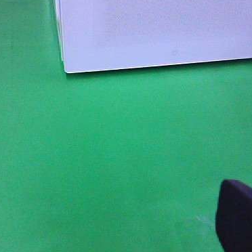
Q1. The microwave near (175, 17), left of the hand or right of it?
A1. right

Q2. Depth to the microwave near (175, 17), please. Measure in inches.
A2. 19.5

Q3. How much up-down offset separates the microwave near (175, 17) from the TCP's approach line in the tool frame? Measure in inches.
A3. 1.4 up

